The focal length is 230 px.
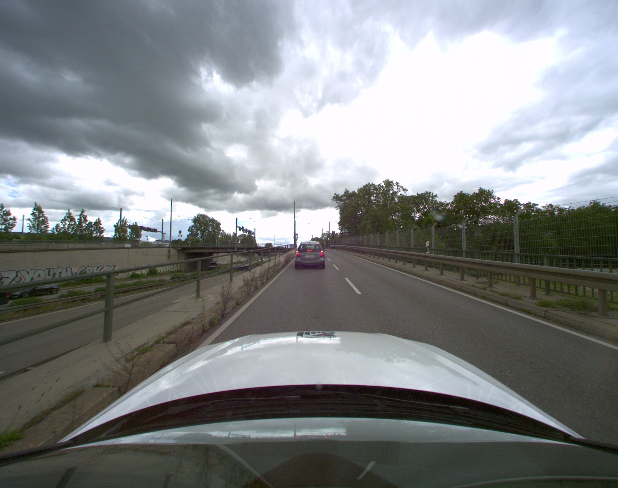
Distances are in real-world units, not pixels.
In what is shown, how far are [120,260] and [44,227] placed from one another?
12.0 metres

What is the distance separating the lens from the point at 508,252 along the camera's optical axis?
7.27m

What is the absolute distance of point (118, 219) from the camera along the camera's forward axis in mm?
57331

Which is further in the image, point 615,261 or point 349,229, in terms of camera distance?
point 349,229

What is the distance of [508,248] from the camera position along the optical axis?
7310 mm

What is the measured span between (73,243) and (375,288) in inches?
2345

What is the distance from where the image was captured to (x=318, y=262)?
1306 centimetres

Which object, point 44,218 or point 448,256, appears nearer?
point 448,256

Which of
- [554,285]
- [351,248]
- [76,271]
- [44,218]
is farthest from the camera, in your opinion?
[44,218]

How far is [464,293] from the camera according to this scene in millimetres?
6849

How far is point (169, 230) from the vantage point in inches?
2267

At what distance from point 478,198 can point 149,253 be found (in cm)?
8036

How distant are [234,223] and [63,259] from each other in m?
33.6

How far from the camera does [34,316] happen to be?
16.1m

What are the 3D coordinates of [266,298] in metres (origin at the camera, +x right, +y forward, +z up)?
(-1.17, 6.55, -1.50)

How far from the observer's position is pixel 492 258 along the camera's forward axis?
25.2 feet

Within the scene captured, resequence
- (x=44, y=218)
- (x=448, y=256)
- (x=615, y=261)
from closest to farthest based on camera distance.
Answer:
1. (x=615, y=261)
2. (x=448, y=256)
3. (x=44, y=218)

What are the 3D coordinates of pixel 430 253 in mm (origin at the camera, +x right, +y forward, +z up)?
(6273, 11890, -496)

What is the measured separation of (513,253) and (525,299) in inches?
75.6

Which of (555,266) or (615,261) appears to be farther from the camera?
(555,266)

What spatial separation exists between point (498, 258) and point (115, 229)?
2806 inches

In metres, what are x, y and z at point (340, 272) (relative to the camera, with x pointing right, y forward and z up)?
(1.58, 11.67, -1.43)

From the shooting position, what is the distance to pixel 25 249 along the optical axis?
112 feet
